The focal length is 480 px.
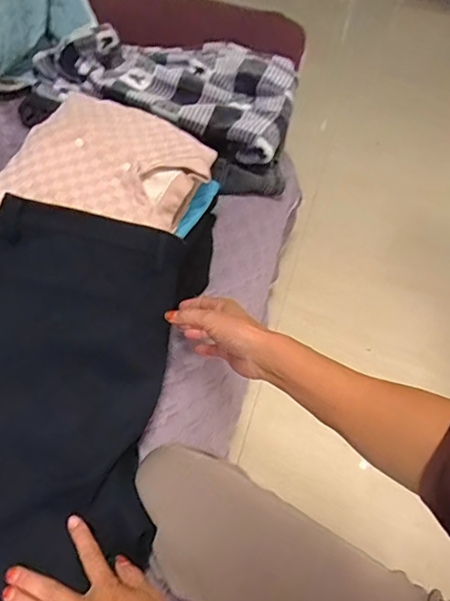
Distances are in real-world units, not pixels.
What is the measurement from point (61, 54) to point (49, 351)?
2.004 feet

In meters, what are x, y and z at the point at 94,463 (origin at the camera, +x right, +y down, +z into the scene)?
(-0.140, 0.174, 0.514)

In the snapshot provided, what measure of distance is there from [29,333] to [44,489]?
165 mm

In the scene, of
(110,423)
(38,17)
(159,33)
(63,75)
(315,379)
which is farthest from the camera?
(159,33)

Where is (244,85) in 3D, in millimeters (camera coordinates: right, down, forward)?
(38, -409, 911)

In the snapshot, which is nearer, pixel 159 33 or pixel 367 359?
pixel 367 359

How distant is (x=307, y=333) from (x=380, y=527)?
441mm

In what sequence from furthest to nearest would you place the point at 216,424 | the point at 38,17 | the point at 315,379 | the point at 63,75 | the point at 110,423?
the point at 38,17, the point at 63,75, the point at 216,424, the point at 110,423, the point at 315,379

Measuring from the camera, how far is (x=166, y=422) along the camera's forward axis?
0.603m

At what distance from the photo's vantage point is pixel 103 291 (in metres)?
0.567

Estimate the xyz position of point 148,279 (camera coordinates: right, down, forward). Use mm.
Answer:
(-96, -27, 597)

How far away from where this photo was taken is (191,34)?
122.6 centimetres

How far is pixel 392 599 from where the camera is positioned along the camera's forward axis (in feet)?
1.527

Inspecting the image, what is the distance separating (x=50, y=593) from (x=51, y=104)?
0.786 m

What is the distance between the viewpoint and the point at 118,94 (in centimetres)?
88.5

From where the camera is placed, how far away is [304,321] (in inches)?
45.59

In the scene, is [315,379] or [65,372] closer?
[315,379]

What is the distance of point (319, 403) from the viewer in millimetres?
466

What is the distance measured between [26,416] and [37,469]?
56 millimetres

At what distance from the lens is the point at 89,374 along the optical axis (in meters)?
0.531

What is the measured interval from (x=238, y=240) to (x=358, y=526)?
59.2 cm

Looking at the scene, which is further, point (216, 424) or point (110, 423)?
point (216, 424)

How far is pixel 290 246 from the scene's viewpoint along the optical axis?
1.420 meters
